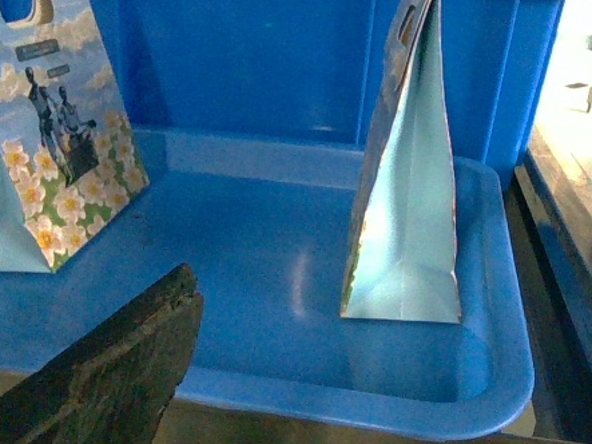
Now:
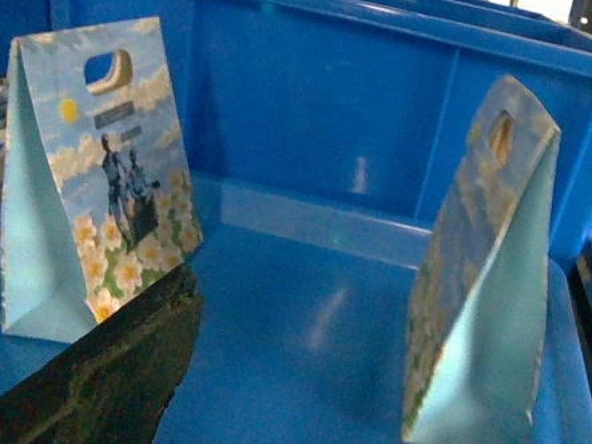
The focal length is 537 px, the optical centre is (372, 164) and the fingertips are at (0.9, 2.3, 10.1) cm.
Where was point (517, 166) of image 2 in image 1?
[413, 35]
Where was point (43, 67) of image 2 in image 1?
out of view
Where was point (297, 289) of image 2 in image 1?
[247, 217]
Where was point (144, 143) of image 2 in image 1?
[75, 82]
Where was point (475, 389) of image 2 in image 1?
[403, 262]
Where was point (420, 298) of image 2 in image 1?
[357, 201]
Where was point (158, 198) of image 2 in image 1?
[95, 137]
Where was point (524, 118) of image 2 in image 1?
[422, 0]
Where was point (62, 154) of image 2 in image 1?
out of view
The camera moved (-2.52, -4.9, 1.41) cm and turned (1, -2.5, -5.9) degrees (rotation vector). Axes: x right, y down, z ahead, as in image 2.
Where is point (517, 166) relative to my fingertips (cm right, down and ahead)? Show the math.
Match in image 1: (413, 35)
Lens distortion: small
Corrected for the turn = (413, 35) rotated by (-1, 2.5, 5.9) degrees = (449, 50)
Disparity in y = 50 - 166 = -116 px
Pixels from centre = 50 - 164 = -114 px
Depth = (focal length · move down - pixels from centre · move ahead) / disparity = (537 · (-4.9) - (-114) · 1.41) / (-116) = (-2631.3 - (-160.74)) / (-116) = -2470.56 / (-116) = 21.3 cm
Right of the camera = (x - centre x) · depth / focal length = (517 - 372) · 21.3 / 537 = 5.8 cm
Down from the camera = (y - centre y) · depth / focal length = (166 - 164) · 21.3 / 537 = 0.1 cm
From the fingertips = (right, down, depth) - fingertips = (5.8, 0.1, 21.3) - (0.9, 2.3, 10.1) = (4.9, -2.2, 11.2) cm
Between the fingers? no
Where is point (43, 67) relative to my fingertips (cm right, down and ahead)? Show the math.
Match in image 1: out of view, so can't triangulate
Depth by eye ≈ 23.6 cm
Right of the camera = (x - centre x) · depth / focal length = (43 - 372) · 23.6 / 537 = -14.5 cm
Down from the camera = (y - centre y) · depth / focal length = (67 - 164) · 23.6 / 537 = -4.3 cm
From the fingertips = (right, down, depth) - fingertips = (-14.5, -4.3, 23.6) - (0.9, 2.3, 10.1) = (-15.4, -6.6, 13.5) cm
Between the fingers? no
